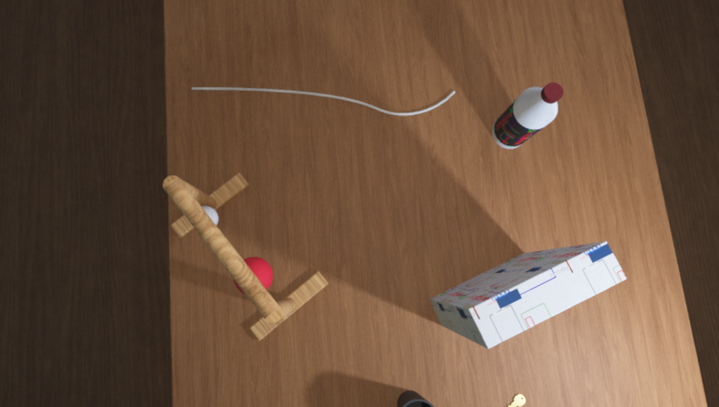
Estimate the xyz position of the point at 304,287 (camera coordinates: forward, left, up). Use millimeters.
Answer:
(810, 100, -153)

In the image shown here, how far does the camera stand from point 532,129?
0.762 m

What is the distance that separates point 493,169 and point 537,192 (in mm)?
97

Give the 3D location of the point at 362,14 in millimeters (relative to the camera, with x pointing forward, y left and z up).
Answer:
(917, -6, 391)

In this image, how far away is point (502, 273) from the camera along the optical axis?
0.717 metres

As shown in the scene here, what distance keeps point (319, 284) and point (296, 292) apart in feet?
0.145

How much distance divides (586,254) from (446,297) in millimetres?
246

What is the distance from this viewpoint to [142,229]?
58.15 inches

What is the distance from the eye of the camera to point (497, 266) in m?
0.829

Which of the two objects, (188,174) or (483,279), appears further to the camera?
(188,174)

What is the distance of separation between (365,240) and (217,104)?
398 mm

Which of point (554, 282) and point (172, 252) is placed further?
point (172, 252)

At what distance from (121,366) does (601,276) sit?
1.419 meters

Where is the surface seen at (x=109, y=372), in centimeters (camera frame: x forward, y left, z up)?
(139.9, 79.0, -53.5)

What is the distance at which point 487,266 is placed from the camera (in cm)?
83.7

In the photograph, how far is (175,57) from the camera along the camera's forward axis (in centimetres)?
89.1

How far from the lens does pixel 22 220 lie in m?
1.472

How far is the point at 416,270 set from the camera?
0.832 meters

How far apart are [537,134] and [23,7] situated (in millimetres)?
1818

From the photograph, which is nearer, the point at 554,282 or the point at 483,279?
the point at 554,282

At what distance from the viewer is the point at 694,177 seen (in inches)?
61.38

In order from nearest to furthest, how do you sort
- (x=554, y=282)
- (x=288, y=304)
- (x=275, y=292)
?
1. (x=554, y=282)
2. (x=288, y=304)
3. (x=275, y=292)

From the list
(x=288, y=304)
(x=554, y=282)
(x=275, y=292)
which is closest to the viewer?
(x=554, y=282)
